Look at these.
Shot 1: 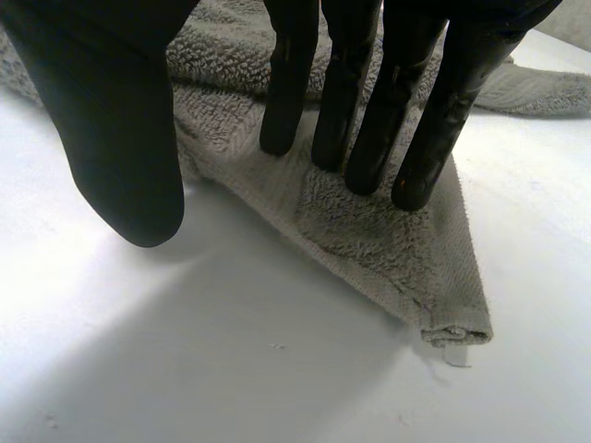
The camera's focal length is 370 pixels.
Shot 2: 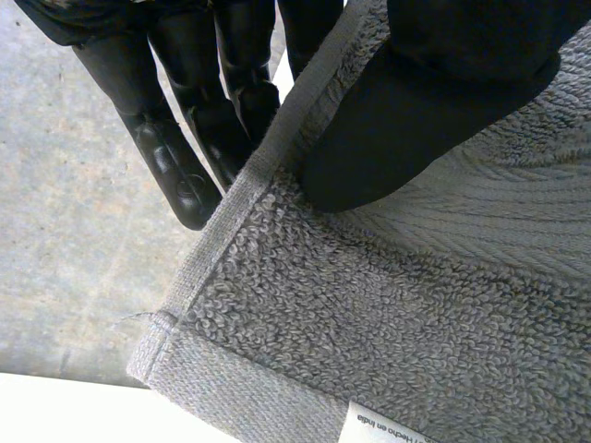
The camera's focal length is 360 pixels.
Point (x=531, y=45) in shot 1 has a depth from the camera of 19.9 inches.
